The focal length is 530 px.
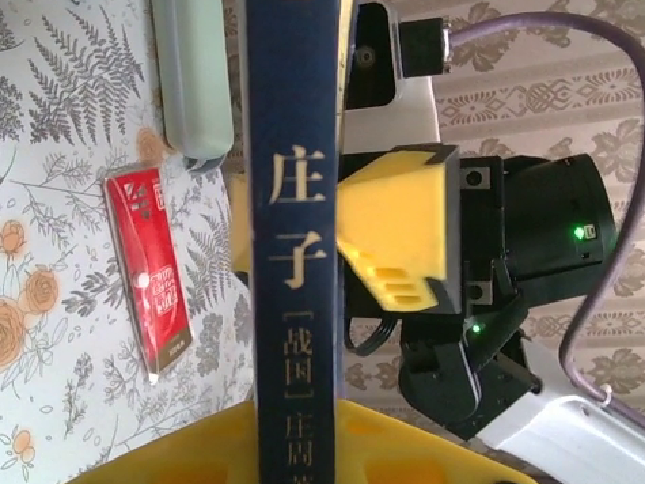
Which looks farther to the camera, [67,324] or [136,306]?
[136,306]

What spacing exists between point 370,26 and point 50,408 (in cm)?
28.8

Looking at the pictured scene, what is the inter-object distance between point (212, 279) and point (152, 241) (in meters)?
0.13

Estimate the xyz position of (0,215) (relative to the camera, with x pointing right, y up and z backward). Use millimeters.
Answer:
(-187, 15, -292)

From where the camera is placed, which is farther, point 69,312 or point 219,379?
point 219,379

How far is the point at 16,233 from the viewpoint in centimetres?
30.3

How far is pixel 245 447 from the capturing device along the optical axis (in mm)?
74

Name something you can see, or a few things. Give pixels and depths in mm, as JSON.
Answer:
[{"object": "dark blue book", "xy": [293, 246], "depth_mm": 54}]

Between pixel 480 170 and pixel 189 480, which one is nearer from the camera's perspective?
pixel 189 480

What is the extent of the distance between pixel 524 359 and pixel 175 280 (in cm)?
28.9

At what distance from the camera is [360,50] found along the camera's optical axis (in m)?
0.22

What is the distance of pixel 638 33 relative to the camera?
0.52 metres

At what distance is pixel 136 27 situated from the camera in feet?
1.47

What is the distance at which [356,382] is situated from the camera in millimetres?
743

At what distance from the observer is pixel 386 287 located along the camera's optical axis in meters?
0.16

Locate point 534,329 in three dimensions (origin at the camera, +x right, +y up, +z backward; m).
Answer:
(0.234, -0.097, -0.604)

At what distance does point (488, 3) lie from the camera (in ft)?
1.75

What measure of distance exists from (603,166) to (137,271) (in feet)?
1.58
